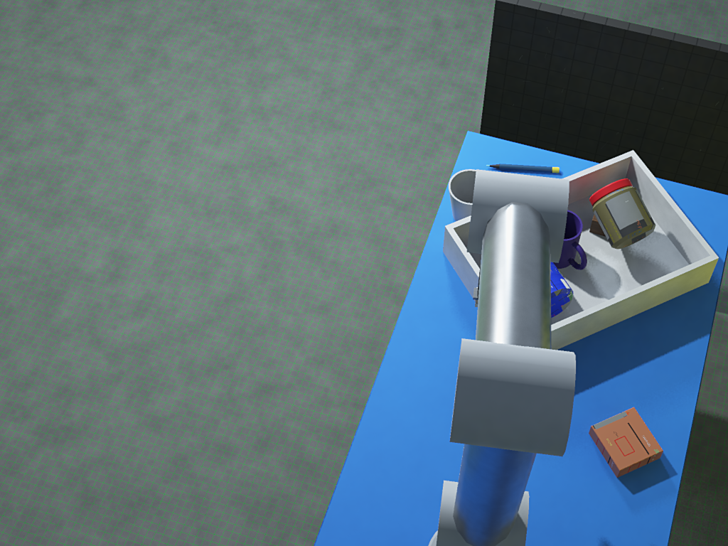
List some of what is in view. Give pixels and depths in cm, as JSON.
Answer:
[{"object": "jar", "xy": [622, 214], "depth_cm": 206.2}]

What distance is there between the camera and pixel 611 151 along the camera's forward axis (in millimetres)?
2507

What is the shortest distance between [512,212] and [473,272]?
0.55 metres

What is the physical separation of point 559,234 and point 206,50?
1.97m

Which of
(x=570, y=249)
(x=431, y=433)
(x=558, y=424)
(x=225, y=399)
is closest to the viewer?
(x=558, y=424)

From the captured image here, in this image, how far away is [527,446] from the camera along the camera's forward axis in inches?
49.29

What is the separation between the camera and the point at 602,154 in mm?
2522

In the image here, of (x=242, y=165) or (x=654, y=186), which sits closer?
(x=654, y=186)

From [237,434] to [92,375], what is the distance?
35.9 cm

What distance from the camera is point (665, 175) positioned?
2510 millimetres

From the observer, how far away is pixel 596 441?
1934mm

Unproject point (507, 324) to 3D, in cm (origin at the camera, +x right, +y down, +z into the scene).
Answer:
(15.4, 5.5, 131.8)

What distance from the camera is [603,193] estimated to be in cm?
208.0

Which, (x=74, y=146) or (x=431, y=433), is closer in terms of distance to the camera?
(x=431, y=433)

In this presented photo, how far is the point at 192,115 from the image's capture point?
3.16 meters

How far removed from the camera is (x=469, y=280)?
6.829ft

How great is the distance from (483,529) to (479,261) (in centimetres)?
67.1

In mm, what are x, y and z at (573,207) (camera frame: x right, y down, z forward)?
(376, -117, 2205)
